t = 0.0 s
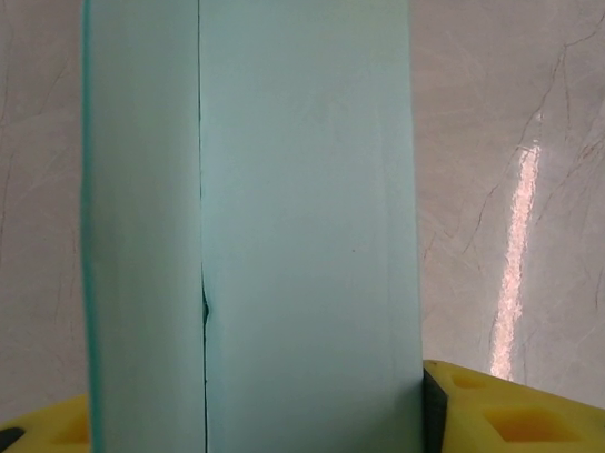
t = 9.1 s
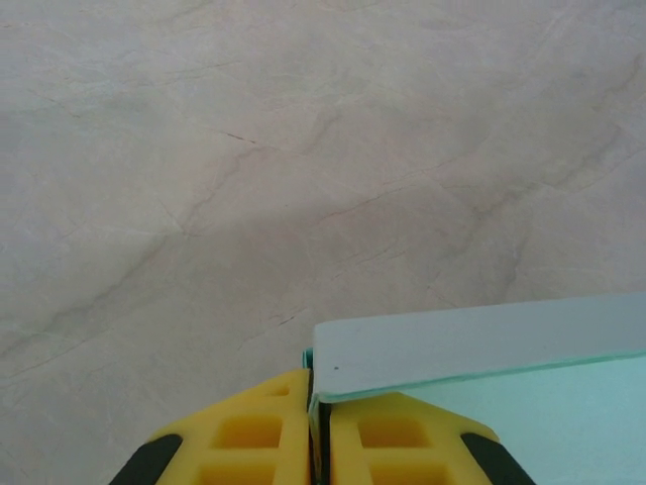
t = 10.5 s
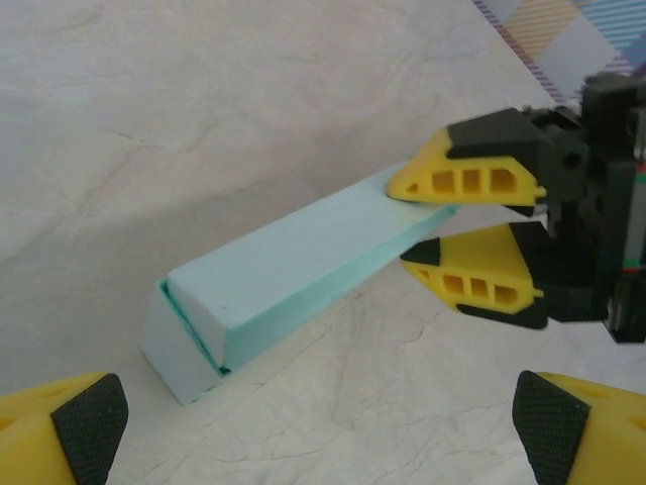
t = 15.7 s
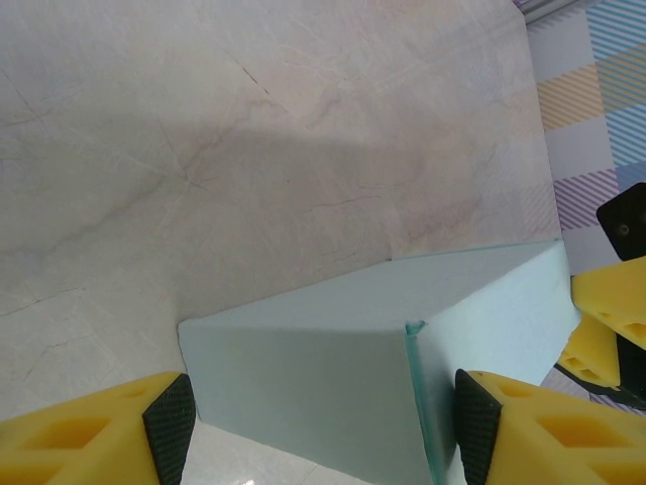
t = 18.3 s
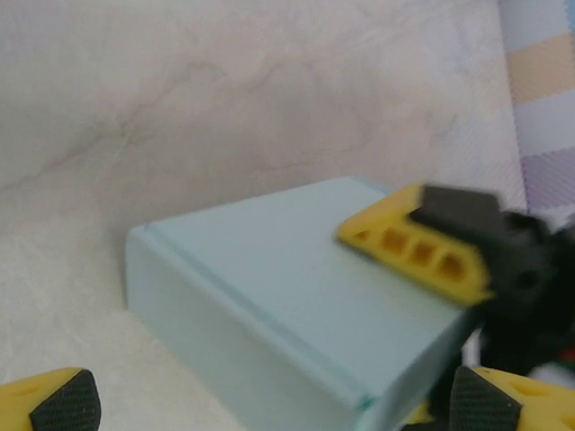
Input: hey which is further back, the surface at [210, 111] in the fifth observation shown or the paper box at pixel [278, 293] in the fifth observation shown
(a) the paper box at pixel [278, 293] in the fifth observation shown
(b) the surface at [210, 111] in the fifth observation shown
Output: (b) the surface at [210, 111] in the fifth observation shown
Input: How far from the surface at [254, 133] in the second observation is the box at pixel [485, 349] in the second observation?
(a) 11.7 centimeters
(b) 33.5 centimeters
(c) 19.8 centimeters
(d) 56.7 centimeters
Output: (c) 19.8 centimeters
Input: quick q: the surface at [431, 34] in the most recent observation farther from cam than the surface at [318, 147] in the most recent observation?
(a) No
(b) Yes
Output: (b) Yes
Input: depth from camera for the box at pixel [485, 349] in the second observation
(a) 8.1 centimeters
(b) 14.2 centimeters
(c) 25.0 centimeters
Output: (a) 8.1 centimeters
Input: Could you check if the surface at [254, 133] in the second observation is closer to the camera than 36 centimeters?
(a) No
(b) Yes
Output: (b) Yes
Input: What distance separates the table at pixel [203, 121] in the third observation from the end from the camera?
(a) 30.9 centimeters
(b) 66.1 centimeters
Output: (a) 30.9 centimeters
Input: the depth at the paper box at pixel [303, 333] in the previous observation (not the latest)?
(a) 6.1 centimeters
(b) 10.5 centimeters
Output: (b) 10.5 centimeters
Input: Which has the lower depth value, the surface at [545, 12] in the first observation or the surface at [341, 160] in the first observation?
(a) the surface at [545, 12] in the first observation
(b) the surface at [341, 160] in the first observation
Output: (b) the surface at [341, 160] in the first observation
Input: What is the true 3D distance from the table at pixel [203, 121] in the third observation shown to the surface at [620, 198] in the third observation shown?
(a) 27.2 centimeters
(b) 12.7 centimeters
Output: (a) 27.2 centimeters
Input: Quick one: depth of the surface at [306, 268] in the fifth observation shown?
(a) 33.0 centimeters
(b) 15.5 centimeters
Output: (b) 15.5 centimeters
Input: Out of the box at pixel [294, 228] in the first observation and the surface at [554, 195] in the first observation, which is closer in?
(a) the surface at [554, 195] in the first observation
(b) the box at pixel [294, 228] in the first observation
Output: (b) the box at pixel [294, 228] in the first observation
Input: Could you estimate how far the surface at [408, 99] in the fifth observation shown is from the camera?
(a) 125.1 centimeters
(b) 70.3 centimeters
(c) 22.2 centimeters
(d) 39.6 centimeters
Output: (d) 39.6 centimeters
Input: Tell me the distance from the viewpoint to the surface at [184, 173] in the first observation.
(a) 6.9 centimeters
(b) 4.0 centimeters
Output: (a) 6.9 centimeters
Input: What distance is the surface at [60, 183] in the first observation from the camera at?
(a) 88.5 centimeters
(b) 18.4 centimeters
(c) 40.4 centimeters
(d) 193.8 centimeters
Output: (b) 18.4 centimeters
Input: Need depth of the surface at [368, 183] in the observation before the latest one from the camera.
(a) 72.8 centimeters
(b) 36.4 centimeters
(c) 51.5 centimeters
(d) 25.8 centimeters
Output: (d) 25.8 centimeters
